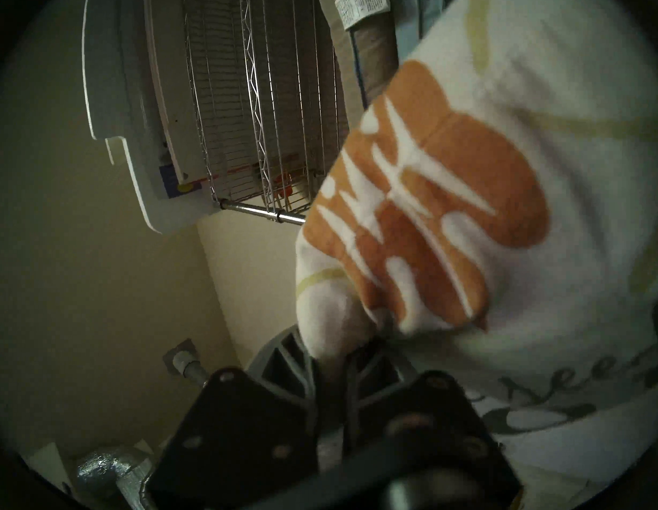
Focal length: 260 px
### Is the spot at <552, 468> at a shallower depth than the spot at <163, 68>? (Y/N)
N.

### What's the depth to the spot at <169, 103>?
57.1 centimetres.

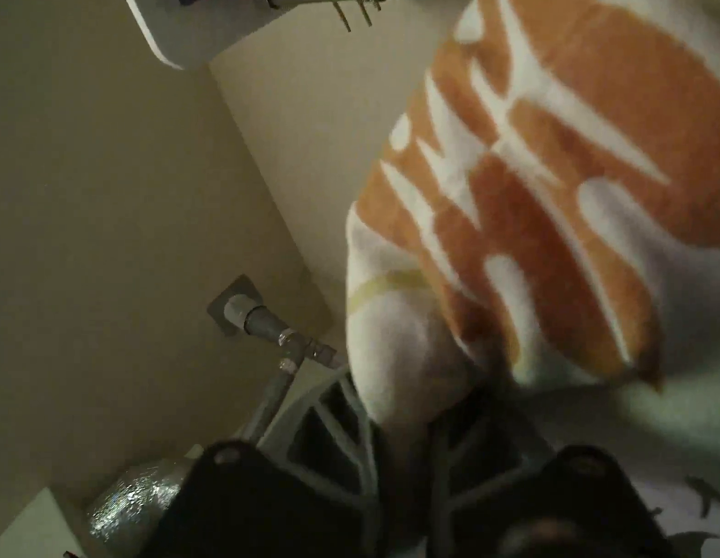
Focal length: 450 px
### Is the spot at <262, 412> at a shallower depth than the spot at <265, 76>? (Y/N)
N.

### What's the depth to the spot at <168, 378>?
230.7 centimetres.

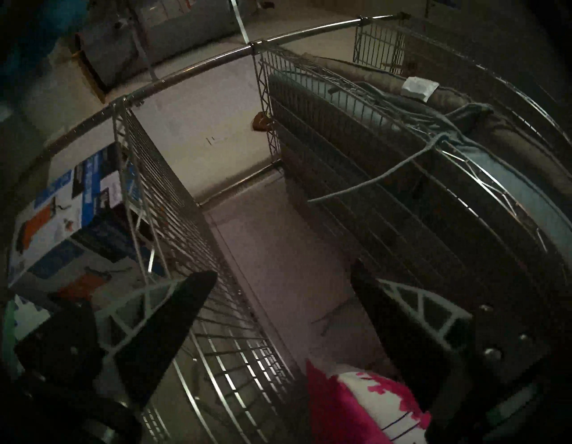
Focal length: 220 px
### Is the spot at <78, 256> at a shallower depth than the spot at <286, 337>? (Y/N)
Y.

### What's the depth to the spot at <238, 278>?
79.7 centimetres.

